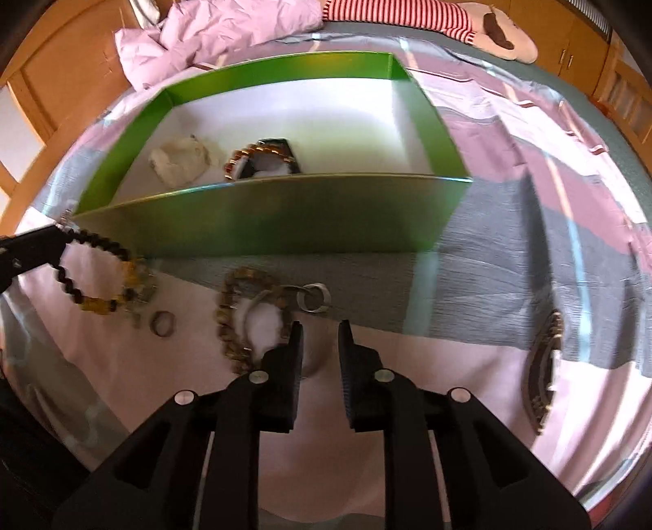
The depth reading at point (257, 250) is 16.5 cm.
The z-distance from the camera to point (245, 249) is 16.4 cm.
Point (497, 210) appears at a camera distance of 17.5 cm.
